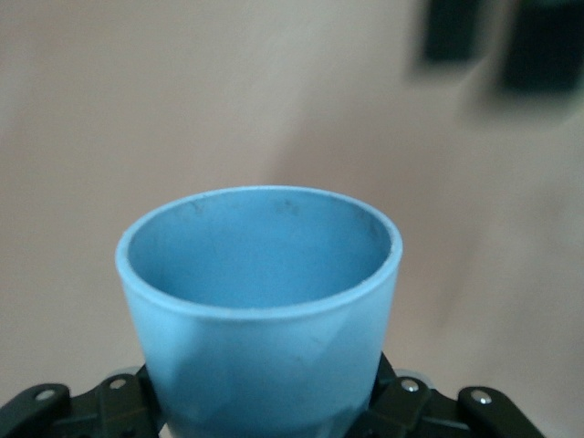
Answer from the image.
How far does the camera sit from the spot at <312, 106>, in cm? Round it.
55cm
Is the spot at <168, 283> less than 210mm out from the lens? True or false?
True
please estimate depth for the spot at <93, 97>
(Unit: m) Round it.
0.53m
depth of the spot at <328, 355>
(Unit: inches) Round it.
5in
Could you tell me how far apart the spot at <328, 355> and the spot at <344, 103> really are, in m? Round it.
0.50m
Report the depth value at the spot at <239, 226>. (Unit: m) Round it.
0.18m
